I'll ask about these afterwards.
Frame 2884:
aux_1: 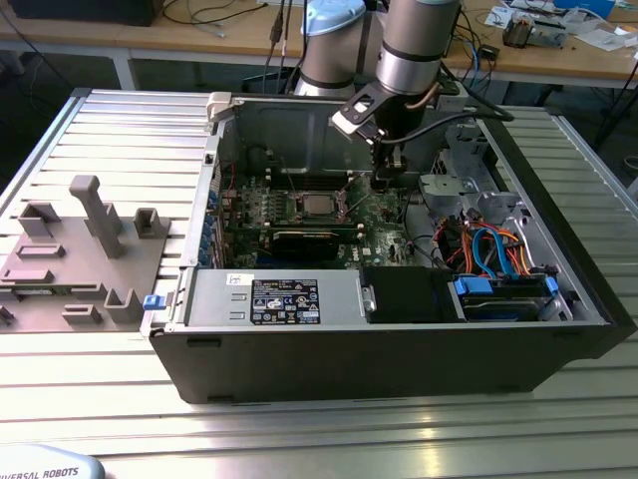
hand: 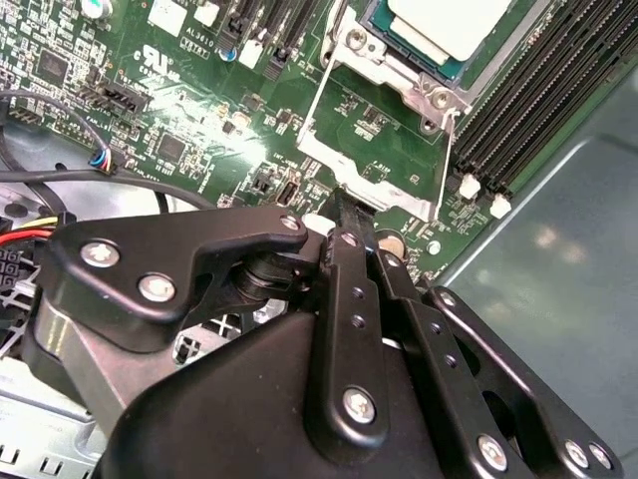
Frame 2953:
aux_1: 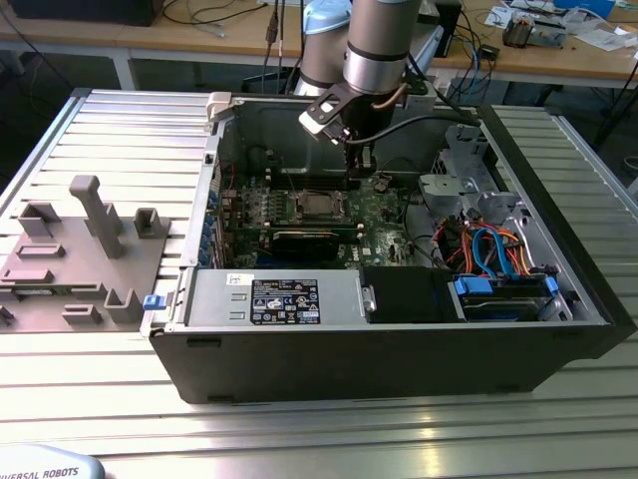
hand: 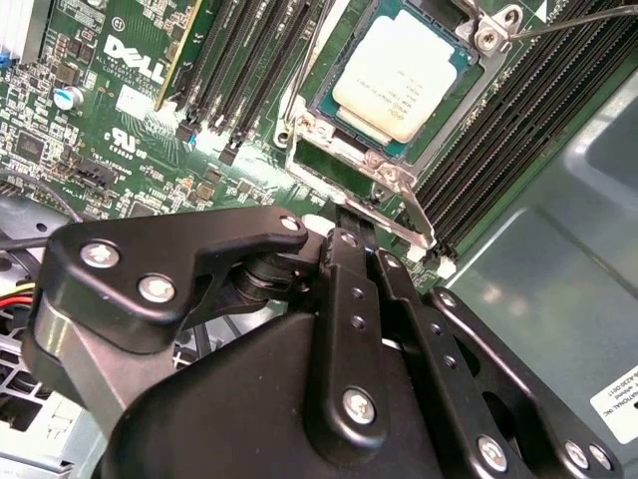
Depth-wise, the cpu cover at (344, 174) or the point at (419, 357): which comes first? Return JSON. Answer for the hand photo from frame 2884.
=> {"estimate": "point at (419, 357)"}
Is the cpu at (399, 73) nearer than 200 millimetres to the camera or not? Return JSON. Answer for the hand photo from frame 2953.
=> {"estimate": true}
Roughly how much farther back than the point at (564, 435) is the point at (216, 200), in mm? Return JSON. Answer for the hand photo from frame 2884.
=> {"estimate_mm": 123}
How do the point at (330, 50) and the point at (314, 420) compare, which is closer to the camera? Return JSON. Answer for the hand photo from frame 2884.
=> {"estimate": "point at (314, 420)"}
